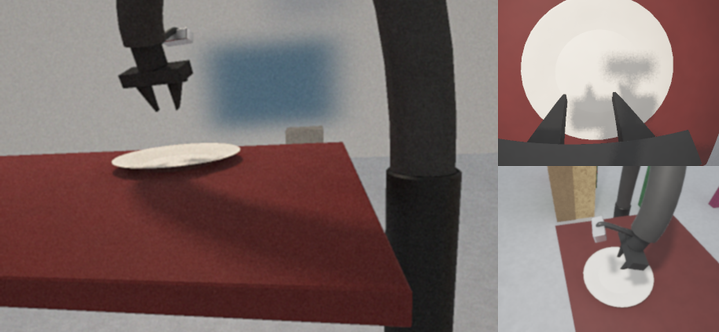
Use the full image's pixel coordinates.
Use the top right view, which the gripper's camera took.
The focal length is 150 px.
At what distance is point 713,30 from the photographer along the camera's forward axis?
25.8 centimetres

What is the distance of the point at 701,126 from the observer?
35.2cm

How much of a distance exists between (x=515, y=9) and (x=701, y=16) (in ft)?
1.09

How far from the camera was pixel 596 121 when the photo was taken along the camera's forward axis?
277mm

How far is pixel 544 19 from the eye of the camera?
189 millimetres

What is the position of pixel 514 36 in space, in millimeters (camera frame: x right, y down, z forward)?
(-151, -73, 206)

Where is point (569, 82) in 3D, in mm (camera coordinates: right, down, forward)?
(-64, -1, 245)

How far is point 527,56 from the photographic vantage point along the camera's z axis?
0.20 m

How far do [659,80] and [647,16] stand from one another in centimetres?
11.0

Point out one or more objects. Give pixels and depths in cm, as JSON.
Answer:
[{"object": "plate", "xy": [597, 62], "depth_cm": 24.0}]

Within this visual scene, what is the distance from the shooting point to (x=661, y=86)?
26.3 centimetres

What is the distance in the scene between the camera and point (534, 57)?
0.692 feet

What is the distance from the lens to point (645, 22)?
0.711ft
